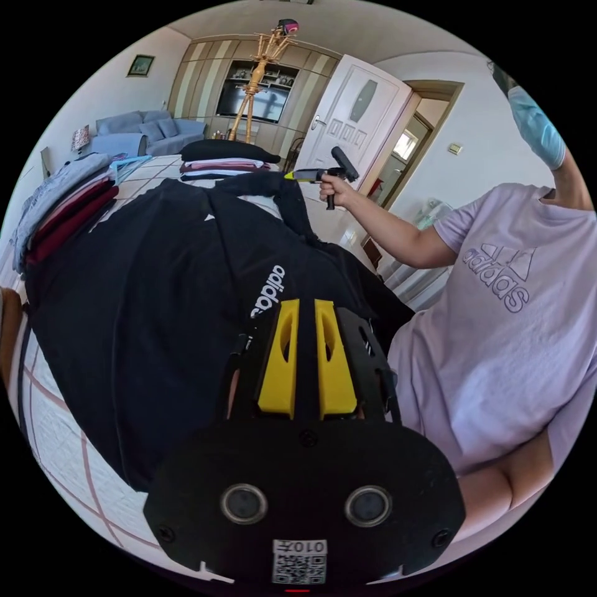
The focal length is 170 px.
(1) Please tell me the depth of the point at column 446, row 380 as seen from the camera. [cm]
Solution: roughly 19.7 cm
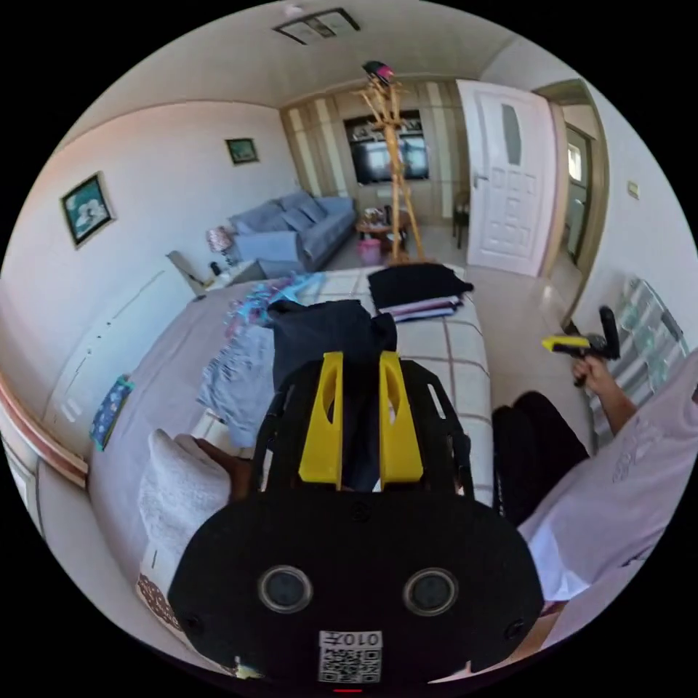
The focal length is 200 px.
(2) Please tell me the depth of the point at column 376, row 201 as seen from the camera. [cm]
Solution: roughly 298.8 cm
